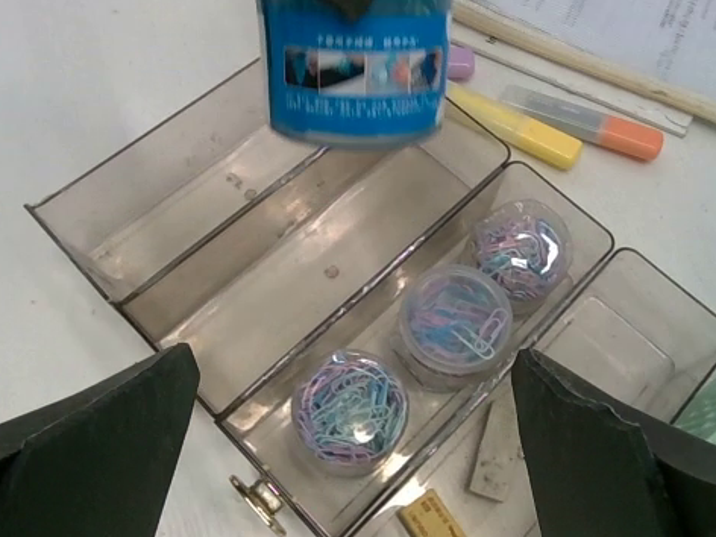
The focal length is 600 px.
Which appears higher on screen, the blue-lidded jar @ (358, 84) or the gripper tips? In the image, the blue-lidded jar @ (358, 84) appears higher than the gripper tips.
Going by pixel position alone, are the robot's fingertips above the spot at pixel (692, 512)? Yes.
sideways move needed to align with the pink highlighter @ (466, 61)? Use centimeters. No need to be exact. I'd say 7 cm right.
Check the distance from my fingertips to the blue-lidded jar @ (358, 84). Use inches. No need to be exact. Close to 3 in.
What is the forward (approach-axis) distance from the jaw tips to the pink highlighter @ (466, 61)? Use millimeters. 325 mm forward.
